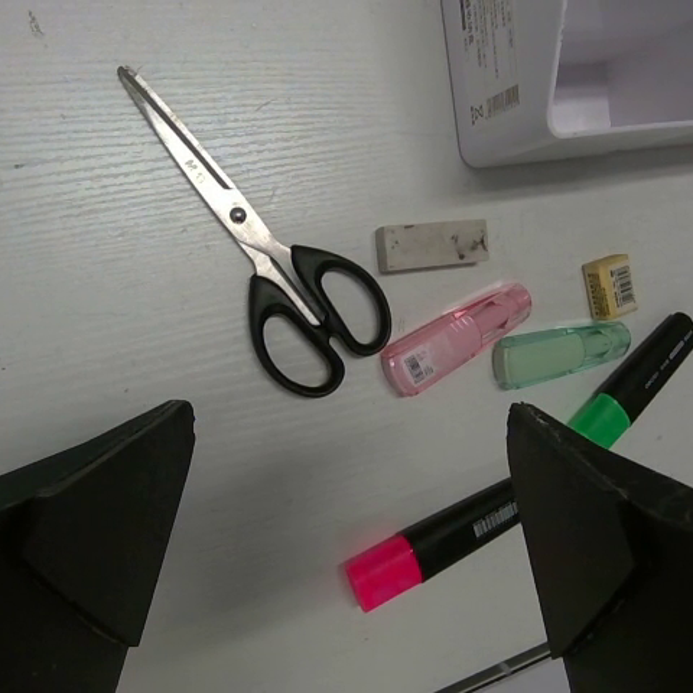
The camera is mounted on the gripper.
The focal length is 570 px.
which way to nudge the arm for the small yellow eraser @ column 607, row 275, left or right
right
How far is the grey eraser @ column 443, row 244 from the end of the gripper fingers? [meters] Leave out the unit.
0.143
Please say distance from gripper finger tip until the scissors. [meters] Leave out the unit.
0.115
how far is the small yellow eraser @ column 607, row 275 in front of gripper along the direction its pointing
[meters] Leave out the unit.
0.143
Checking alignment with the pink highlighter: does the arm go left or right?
right
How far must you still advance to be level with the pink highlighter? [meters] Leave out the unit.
0.089
